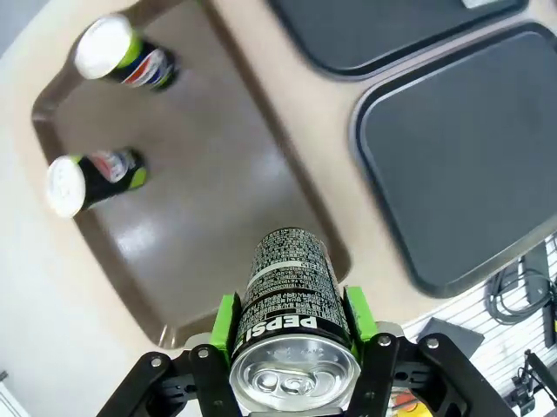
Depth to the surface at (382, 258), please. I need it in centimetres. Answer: The depth is 35.2 cm.
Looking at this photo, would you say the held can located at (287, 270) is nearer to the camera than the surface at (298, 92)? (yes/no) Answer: Yes
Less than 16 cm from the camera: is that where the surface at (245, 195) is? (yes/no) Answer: No
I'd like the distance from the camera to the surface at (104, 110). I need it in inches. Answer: About 12.6 in from the camera.
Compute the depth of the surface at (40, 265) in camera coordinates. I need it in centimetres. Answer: 40.1 cm or so.
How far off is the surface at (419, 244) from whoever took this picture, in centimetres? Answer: Roughly 34.3 cm.
